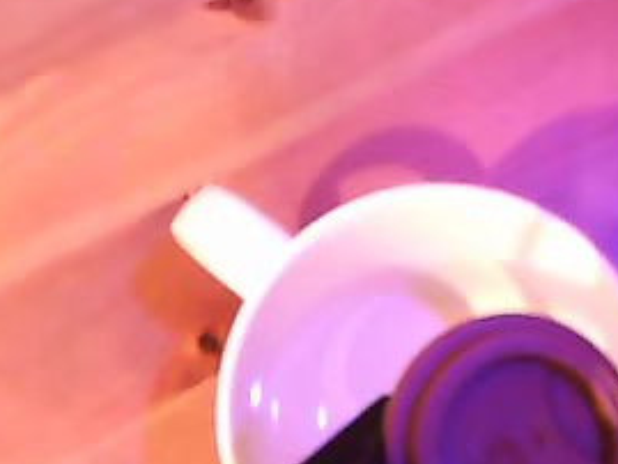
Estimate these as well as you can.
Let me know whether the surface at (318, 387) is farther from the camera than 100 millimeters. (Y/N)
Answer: Y
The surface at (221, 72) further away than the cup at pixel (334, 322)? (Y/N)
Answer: Y
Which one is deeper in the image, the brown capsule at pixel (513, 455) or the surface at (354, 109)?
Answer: surface at (354, 109)
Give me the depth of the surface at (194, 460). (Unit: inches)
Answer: 10.6
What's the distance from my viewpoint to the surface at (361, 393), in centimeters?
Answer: 23.2
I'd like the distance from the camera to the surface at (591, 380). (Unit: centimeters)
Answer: 11.1
